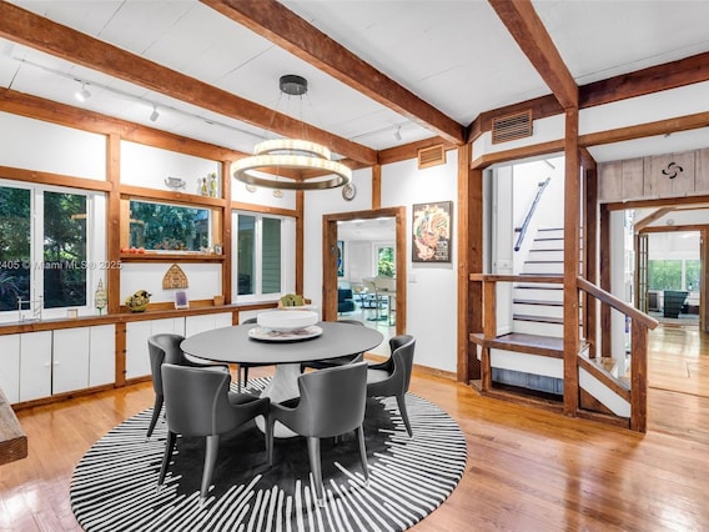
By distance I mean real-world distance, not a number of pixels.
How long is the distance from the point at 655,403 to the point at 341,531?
11.5 ft

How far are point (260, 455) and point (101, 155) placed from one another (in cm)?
356

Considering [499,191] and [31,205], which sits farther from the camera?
[499,191]

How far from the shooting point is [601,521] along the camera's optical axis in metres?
2.08

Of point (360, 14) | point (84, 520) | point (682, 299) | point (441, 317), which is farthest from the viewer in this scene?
point (682, 299)

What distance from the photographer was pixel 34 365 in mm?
3791

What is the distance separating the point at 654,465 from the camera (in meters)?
2.65

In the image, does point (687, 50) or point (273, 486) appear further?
point (687, 50)

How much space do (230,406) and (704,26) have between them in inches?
152

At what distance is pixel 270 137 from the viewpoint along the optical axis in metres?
4.82

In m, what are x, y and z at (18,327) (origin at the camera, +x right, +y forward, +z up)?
(-3.03, 3.69, -0.56)

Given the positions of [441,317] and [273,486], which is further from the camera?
[441,317]

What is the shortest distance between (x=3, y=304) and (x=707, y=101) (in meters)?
6.19

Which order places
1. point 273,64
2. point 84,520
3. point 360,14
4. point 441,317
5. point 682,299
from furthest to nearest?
point 682,299 → point 441,317 → point 273,64 → point 360,14 → point 84,520

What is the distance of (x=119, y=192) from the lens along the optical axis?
4.40 meters

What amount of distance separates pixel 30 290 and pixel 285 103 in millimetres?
3086

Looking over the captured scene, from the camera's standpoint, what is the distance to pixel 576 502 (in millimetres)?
2238

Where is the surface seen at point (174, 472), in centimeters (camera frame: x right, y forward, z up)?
(-112, 253, -129)

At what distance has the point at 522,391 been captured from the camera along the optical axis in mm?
4166

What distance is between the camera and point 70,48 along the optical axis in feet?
8.91

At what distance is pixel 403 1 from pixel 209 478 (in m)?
2.97

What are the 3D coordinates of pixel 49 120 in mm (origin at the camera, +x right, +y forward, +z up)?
(-2961, 3970, 1413)

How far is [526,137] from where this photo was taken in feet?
12.7
